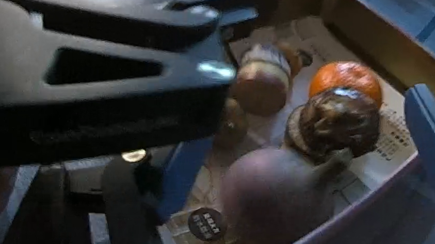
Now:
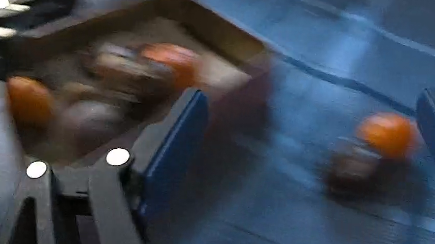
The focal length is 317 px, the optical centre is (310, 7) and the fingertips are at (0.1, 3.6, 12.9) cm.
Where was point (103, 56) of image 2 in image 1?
[255, 65]
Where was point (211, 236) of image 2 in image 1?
out of view
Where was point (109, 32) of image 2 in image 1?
[252, 27]
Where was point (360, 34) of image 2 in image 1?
out of view
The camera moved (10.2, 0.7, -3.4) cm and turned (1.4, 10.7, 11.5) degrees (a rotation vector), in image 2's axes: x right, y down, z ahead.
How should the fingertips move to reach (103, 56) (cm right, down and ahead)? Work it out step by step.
In image 1: (255, 65)
Lens distortion: too large to triangulate
Depth by eye ≈ 20.6 cm
Right of the camera ≈ -16.0 cm
Down from the camera ≈ 3.8 cm
From the fingertips = (right, down, depth) − fingertips = (-16.0, 3.8, 20.6) − (0.1, 3.6, 12.9) = (-16.1, 0.2, 7.7) cm
Between the fingers? no
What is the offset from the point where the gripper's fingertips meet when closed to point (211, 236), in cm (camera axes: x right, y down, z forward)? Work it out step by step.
In image 1: out of view, so can't triangulate
Depth by eye ≈ 13.5 cm
Right of the camera ≈ -5.5 cm
Down from the camera ≈ 12.7 cm
From the fingertips = (right, down, depth) − fingertips = (-5.5, 12.7, 13.5) − (0.1, 3.6, 12.9) = (-5.6, 9.1, 0.6) cm
Between the fingers? no
